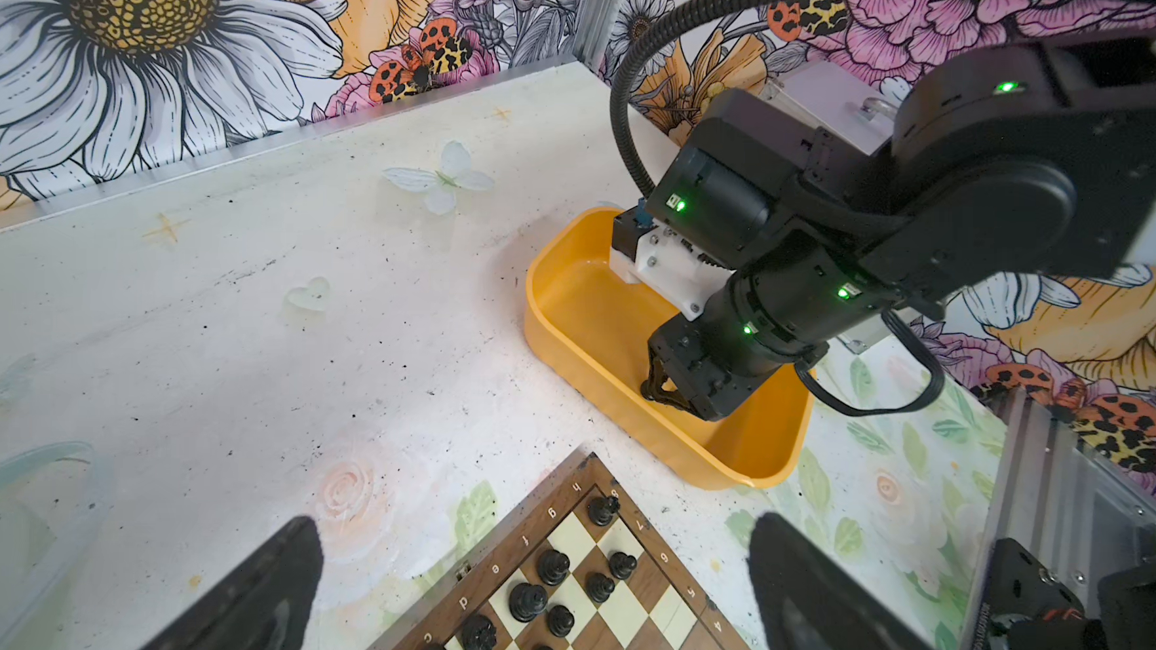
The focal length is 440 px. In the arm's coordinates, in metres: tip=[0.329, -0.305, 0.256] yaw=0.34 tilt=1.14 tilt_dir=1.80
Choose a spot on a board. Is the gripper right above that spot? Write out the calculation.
Board: pixel (652, 643)
Spot straight below the gripper: (453, 621)
Offset right in the picture: about 0.129 m
Offset up in the picture: about -0.011 m
Picture right, in the arm's axes = (cos(yaw), sin(yaw)) = (cos(0.34), sin(0.34)) = (0.943, 0.333)
Picture up, in the arm's axes = (-sin(yaw), cos(yaw)) = (-0.333, 0.943)
Move = offset right * picture right + offset up * picture up = 0.129 * (0.943, 0.333) + (-0.011) * (-0.333, 0.943) = (0.125, 0.033) m
New position = tip + move = (0.329, -0.305) + (0.125, 0.033) = (0.454, -0.272) m
Distance to move = sqrt(0.125^2 + 0.033^2) = 0.129 m
Lined up (within 0.02 m)? 0.129 >= 0.02, so no
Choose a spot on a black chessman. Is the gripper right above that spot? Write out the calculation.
Black chessman: pixel (529, 599)
Spot straight below the gripper: (453, 621)
Offset right in the picture: about 0.045 m
Offset up in the picture: about 0.010 m
Picture right, in the arm's axes = (cos(yaw), sin(yaw)) = (cos(0.34), sin(0.34)) = (0.943, 0.333)
Picture up, in the arm's axes = (-sin(yaw), cos(yaw)) = (-0.333, 0.943)
Move = offset right * picture right + offset up * picture up = 0.045 * (0.943, 0.333) + 0.010 * (-0.333, 0.943) = (0.039, 0.024) m
New position = tip + move = (0.329, -0.305) + (0.039, 0.024) = (0.368, -0.281) m
Distance to move = sqrt(0.039^2 + 0.024^2) = 0.046 m
Lined up (within 0.02 m)? 0.046 >= 0.02, so no
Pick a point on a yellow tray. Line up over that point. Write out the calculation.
Yellow tray: pixel (590, 320)
Spot straight below the gripper: (453, 621)
Offset right in the picture: about 0.109 m
Offset up in the picture: about 0.224 m
Picture right, in the arm's axes = (cos(yaw), sin(yaw)) = (cos(0.34), sin(0.34)) = (0.943, 0.333)
Picture up, in the arm's axes = (-sin(yaw), cos(yaw)) = (-0.333, 0.943)
Move = offset right * picture right + offset up * picture up = 0.109 * (0.943, 0.333) + 0.224 * (-0.333, 0.943) = (0.028, 0.248) m
New position = tip + move = (0.329, -0.305) + (0.028, 0.248) = (0.357, -0.057) m
Distance to move = sqrt(0.028^2 + 0.248^2) = 0.250 m
Lined up before the move (within 0.02 m)? 0.250 >= 0.02, so no
